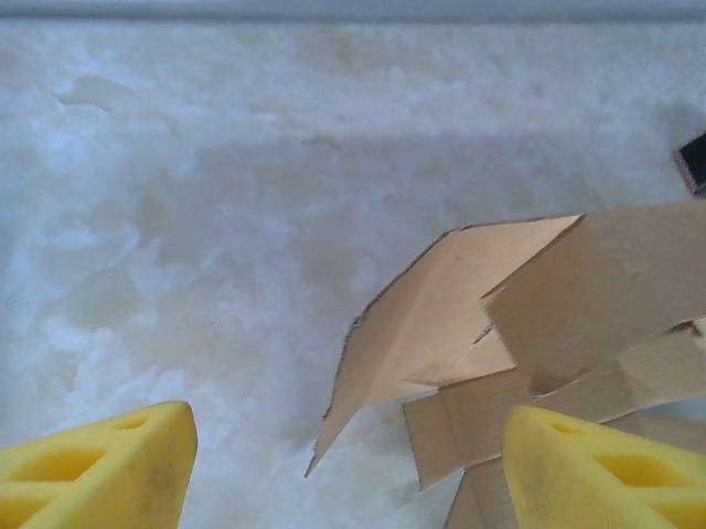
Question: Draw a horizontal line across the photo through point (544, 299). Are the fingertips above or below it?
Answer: below

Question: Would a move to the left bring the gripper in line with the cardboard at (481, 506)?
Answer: no

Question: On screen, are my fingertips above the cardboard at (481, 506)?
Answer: yes

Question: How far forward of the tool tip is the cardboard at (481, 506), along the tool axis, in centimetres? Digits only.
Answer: 9.7

